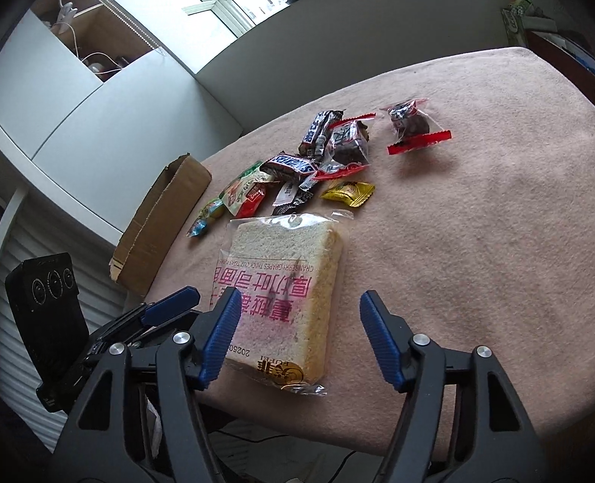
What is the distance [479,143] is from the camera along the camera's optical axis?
134 mm

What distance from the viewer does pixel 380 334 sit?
0.083 meters

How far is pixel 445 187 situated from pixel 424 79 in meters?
0.187

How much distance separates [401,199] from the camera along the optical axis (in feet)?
0.516

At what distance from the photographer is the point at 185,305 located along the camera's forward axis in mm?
181

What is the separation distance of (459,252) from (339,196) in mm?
102

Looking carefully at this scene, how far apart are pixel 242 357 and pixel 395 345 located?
91mm

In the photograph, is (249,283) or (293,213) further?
(293,213)

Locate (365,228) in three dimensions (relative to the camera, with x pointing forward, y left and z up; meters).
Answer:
(0.164, -0.049, 0.009)

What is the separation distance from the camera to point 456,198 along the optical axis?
130 millimetres

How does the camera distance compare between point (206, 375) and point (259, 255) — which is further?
point (259, 255)

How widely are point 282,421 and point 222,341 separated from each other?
0.299 ft

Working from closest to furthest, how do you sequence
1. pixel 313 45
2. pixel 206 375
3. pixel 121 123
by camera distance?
pixel 206 375 → pixel 121 123 → pixel 313 45

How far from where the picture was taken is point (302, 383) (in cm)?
11.0

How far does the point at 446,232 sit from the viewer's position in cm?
12.5

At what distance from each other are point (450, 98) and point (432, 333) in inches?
9.02

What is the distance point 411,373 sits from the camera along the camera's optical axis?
6.2cm

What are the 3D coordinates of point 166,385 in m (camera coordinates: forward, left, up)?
(0.049, 0.037, -0.041)

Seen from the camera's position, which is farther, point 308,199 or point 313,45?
point 313,45

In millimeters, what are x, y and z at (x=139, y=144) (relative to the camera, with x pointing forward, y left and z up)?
(491, 432, 260)

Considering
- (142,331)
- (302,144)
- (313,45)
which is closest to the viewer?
(142,331)

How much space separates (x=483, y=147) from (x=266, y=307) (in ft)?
0.661

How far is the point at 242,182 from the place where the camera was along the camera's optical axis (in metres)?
0.278
